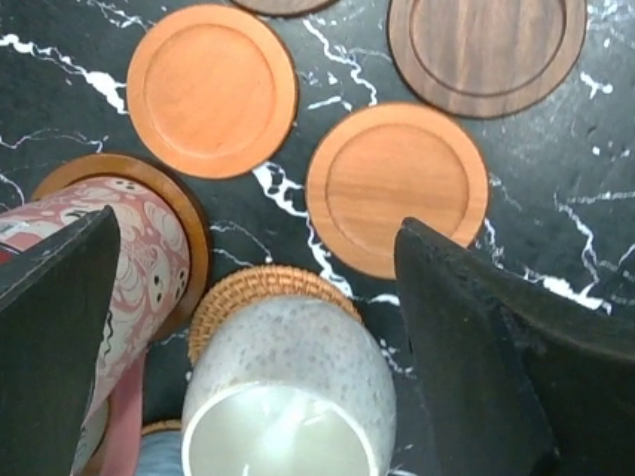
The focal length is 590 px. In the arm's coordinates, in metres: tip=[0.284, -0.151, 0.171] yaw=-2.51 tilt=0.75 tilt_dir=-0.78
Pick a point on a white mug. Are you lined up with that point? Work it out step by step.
White mug: pixel (289, 420)
Spot straight below the gripper: (302, 149)
Error right in the image ≈ 0.002 m
Error up in the image ≈ -0.098 m
Image right, in the arm's axes = (cos(yaw), sin(yaw)) = (cos(-2.51), sin(-2.51)) = (-0.807, -0.590)
Image up, in the arm's axes = (-sin(yaw), cos(yaw)) = (0.590, -0.807)
Move = error right × image right + error up × image up = 0.002 × (-0.807, -0.590) + (-0.098) × (0.590, -0.807) = (-0.059, 0.078) m
Target = tip + move = (0.284, -0.151) + (-0.059, 0.078) = (0.225, -0.073) m
Length of the move = √((-0.059)² + 0.078²) = 0.098 m
Lined up (within 0.02 m)? 0.098 ≥ 0.02, so no
